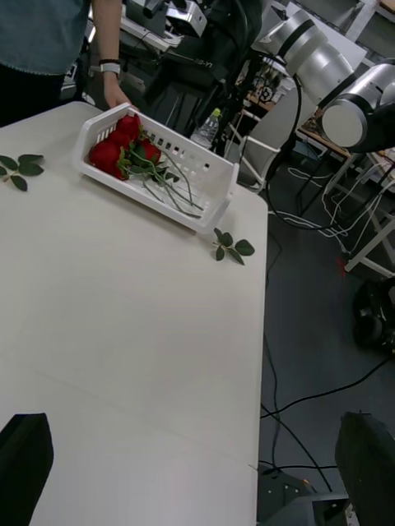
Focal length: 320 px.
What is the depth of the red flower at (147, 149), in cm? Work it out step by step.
Real span ~ 6.5 cm
Opposite edges: (141, 142), (158, 161)
Span in the image = sqrt((158 - 141)**2 + (161 - 142)**2) = 25 px
Distance from the camera = focal length * real span / span in the image = 320 * 6.5 / 25 = 83.2 cm
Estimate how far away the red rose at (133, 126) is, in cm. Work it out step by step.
Real span ~ 5.7 cm
Opposite edges: (122, 118), (140, 132)
Span in the image = sqrt((140 - 122)**2 + (132 - 118)**2) = 23 px
Distance from the camera = focal length * real span / span in the image = 320 * 5.7 / 23 = 79.3 cm
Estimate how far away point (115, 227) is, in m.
0.69
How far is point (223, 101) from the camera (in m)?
0.49
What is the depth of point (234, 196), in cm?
105.5
